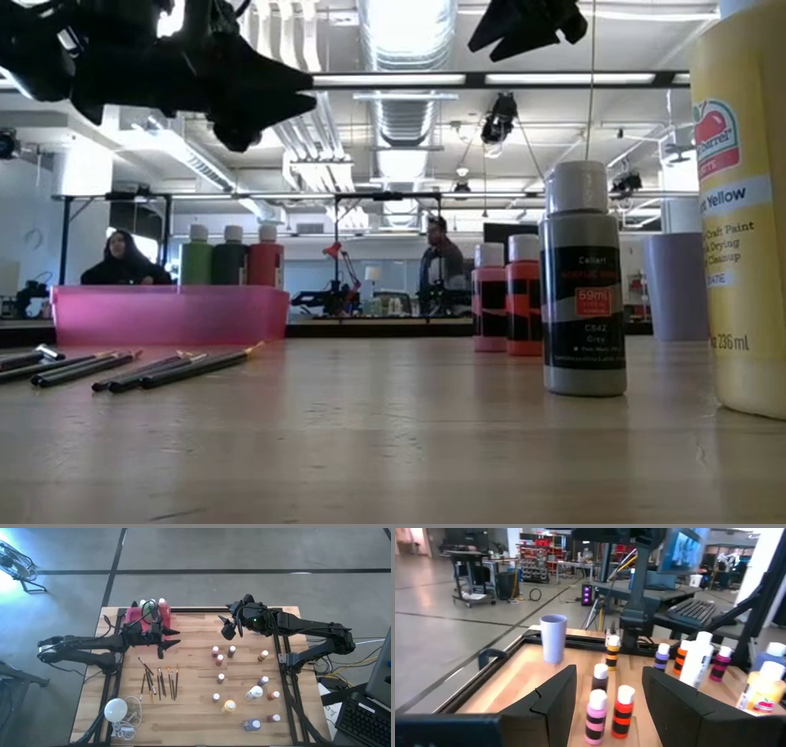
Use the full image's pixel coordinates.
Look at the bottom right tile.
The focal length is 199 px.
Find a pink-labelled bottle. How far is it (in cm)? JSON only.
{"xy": [596, 717], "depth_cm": 31.9}
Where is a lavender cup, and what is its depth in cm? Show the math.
Pixel: (553, 638)
Edges: (553, 614), (553, 663)
Apparent size = 663 − 614 = 49 px
Actual size ≈ 14.5 cm
Distance from the camera = focal length × actual size ÷ apparent size = 199 × 14.5 ÷ 49 = 58.9 cm
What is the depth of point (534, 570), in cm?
542.5
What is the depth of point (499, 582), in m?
4.032
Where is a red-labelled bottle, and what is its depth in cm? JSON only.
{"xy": [622, 712], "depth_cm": 33.8}
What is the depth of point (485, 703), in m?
0.415
